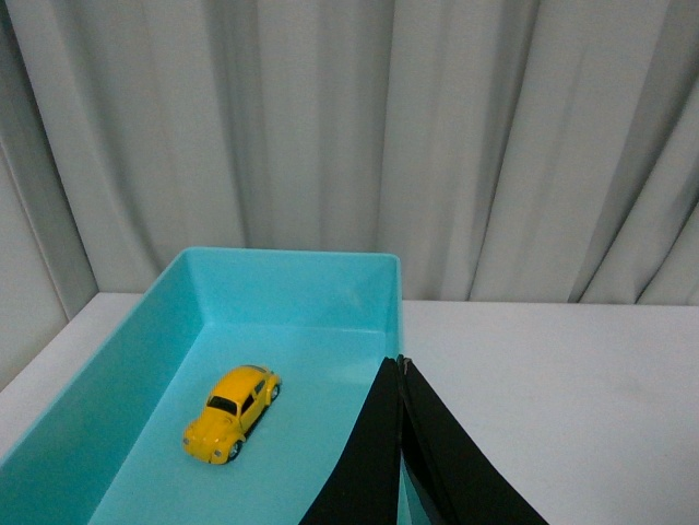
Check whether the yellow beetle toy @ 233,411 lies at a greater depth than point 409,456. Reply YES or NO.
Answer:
YES
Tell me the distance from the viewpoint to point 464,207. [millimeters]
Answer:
The depth is 494mm.
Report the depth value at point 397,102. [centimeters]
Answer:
Roughly 42.6cm.
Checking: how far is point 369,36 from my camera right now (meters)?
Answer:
Somewhere near 0.409m.
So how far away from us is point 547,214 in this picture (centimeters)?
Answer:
Somewhere near 48.8cm.
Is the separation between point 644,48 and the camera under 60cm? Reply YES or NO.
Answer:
YES
